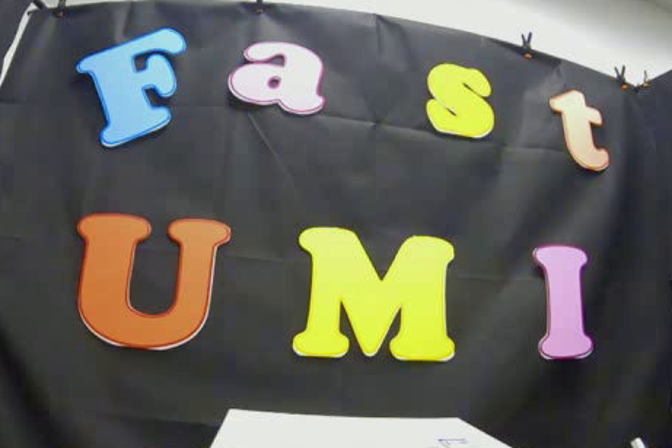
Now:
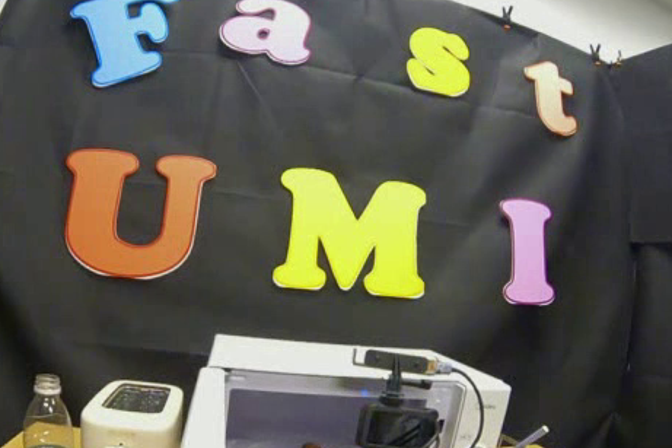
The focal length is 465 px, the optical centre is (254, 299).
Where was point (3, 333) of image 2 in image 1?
[21, 402]
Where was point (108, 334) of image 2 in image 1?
[125, 405]
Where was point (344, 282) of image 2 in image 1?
[369, 347]
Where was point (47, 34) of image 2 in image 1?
[55, 90]
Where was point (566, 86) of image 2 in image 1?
[594, 116]
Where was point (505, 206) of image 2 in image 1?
[538, 254]
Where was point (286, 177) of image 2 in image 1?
[304, 237]
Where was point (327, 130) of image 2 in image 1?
[346, 184]
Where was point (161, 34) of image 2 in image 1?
[168, 87]
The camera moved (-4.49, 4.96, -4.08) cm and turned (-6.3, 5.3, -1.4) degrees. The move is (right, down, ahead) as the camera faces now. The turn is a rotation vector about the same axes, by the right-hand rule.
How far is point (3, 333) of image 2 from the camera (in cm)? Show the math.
Match in image 1: (21, 402)
Lens distortion: too large to triangulate
Depth by eye ≈ 86.0 cm
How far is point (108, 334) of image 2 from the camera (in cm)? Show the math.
Match in image 1: (125, 405)
Lens distortion: too large to triangulate
Depth by eye ≈ 88.5 cm
